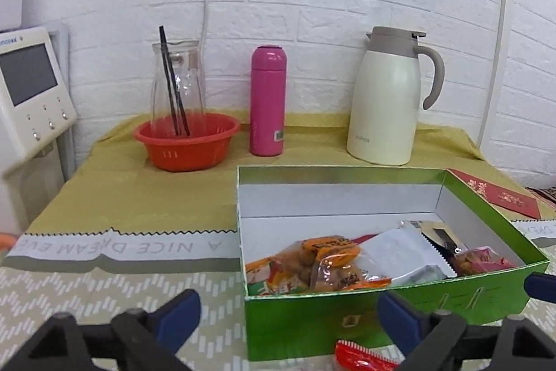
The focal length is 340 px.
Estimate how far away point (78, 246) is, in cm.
33.0
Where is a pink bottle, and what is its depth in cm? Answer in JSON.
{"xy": [269, 59], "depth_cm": 53.1}
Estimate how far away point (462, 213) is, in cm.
39.4
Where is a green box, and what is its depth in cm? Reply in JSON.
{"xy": [284, 204], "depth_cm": 40.8}
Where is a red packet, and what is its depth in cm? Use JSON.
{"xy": [511, 200], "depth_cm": 52.3}
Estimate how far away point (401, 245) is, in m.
0.280
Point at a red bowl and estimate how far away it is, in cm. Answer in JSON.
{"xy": [191, 153], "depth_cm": 49.8}
